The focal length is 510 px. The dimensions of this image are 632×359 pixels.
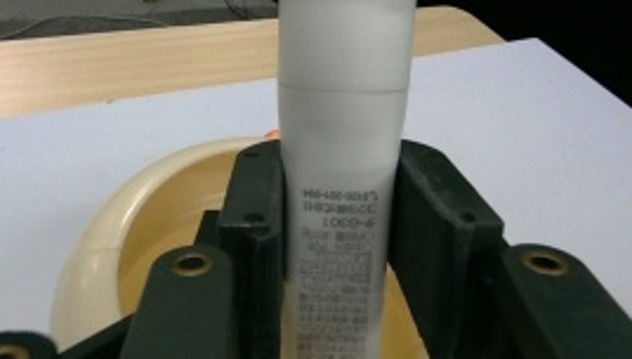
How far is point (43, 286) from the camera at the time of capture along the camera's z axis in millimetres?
202

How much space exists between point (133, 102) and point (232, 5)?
5.020 feet

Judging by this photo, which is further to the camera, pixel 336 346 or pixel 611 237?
pixel 611 237

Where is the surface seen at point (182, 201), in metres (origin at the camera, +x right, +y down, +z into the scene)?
(-0.038, 0.006, 0.144)

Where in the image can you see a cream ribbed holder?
(114,227)

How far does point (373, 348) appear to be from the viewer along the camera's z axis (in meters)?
0.10

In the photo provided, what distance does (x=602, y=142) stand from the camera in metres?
0.39

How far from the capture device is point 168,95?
1.005 feet

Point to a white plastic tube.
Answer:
[343,157]

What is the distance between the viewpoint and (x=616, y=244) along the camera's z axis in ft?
1.03

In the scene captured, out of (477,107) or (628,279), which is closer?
(628,279)

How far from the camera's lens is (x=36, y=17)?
1414 millimetres

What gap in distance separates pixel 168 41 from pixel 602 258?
323 mm

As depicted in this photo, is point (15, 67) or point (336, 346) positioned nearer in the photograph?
point (336, 346)

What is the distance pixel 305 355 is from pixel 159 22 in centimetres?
160.5

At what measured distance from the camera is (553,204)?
12.88 inches

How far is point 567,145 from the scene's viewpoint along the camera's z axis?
0.37 m

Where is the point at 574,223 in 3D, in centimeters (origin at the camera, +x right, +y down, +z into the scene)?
(15.7, 2.6, 32.0)
